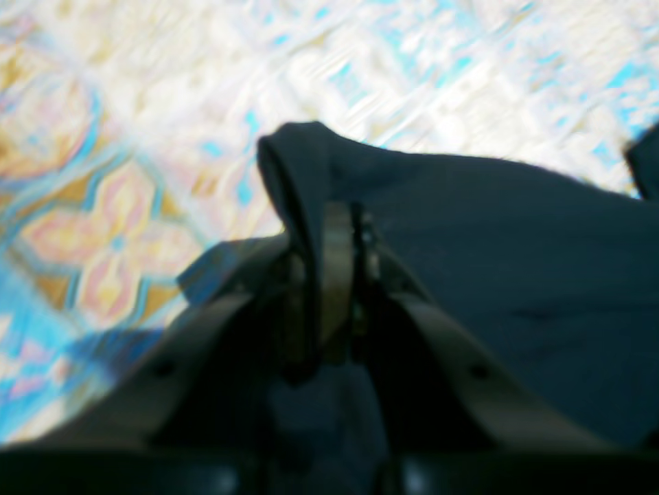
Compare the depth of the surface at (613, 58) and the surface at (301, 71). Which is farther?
surface at (613, 58)

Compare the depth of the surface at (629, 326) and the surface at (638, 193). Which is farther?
surface at (638, 193)

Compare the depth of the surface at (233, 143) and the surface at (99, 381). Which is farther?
surface at (233, 143)

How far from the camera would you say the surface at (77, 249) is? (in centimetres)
19.3

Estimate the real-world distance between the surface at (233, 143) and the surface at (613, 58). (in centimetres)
38.5

